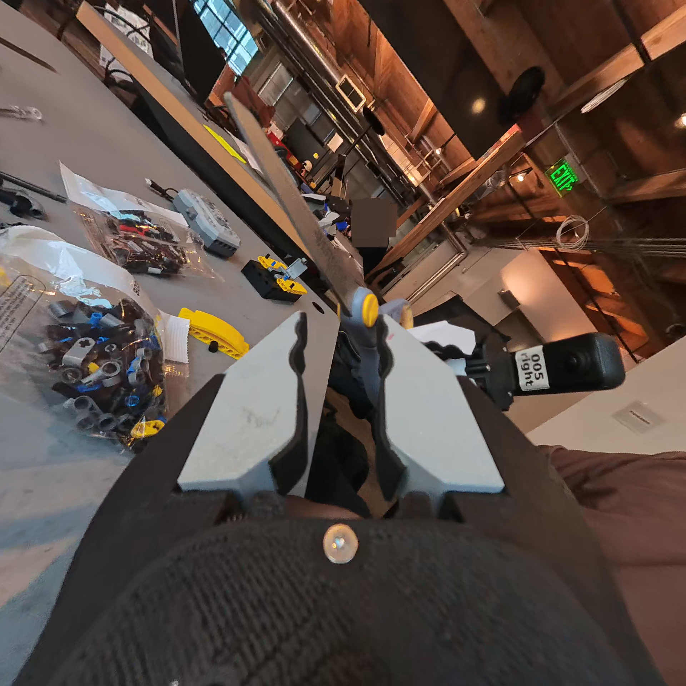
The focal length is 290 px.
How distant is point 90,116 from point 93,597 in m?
0.599

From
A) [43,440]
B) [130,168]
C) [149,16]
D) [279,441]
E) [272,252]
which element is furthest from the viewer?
[149,16]

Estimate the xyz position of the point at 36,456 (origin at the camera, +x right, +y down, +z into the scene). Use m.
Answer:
(-0.132, 0.049, 0.124)

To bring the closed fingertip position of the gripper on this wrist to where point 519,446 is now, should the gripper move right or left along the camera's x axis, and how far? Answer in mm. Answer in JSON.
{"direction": "right", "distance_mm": 44}

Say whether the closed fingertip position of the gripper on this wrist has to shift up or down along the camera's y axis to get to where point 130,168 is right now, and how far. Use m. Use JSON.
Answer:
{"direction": "up", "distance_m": 0.221}

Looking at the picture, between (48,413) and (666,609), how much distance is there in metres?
0.418

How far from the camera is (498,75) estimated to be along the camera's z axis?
3090 millimetres

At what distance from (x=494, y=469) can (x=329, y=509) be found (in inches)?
7.49

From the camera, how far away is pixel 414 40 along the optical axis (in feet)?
10.114

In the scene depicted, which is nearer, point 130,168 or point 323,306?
point 130,168

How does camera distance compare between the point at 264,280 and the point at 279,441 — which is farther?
the point at 264,280

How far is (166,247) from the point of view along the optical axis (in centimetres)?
30.2

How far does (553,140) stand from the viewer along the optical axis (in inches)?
128.86

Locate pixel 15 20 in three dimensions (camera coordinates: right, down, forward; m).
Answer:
(-0.501, -0.492, 0.440)

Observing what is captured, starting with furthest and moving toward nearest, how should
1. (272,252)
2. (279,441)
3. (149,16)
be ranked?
(149,16) → (272,252) → (279,441)

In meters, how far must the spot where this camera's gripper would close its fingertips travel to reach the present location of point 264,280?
0.304

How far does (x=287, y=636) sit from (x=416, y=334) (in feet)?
0.635

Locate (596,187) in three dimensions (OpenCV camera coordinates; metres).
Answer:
(2.907, -1.783, 3.305)

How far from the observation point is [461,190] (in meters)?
3.533

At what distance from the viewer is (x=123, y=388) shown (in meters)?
0.147

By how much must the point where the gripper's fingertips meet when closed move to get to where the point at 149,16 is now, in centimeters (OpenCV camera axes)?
(-153.3, -257.7, 213.3)

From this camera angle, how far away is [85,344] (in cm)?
14.6

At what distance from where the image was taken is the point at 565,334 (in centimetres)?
493.2

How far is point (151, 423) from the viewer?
0.158 metres

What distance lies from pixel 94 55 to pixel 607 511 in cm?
516.4

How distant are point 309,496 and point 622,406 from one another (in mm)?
2969

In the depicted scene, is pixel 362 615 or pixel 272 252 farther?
pixel 272 252
